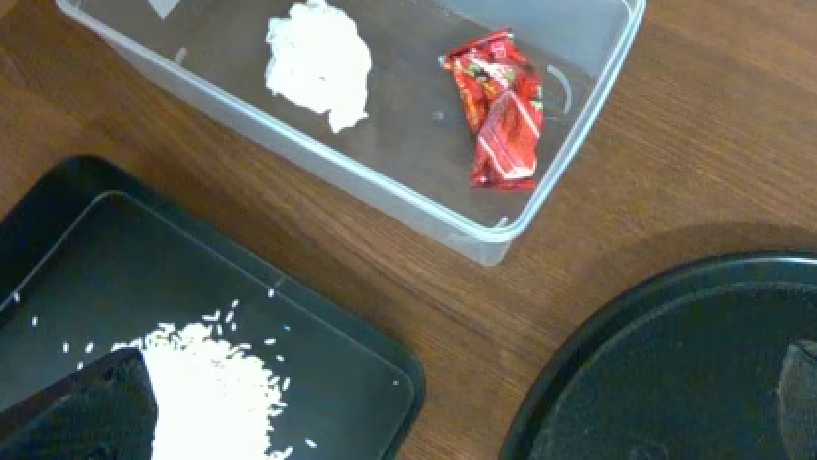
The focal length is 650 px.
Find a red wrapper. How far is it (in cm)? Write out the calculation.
Location: (494, 74)
Endpoints: (469, 121), (542, 103)
Size in the image = sqrt((542 - 469)^2 + (121 - 103)^2) = 75 px
Actual size: about 5.2 cm
Distance = focal length * actual size / size in the image = 650 * 5.2 / 75 = 45.1 cm
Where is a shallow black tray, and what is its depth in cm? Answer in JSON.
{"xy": [98, 266], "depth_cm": 40.0}
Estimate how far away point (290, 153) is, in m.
0.41
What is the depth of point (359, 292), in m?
0.40
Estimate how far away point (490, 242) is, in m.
0.34
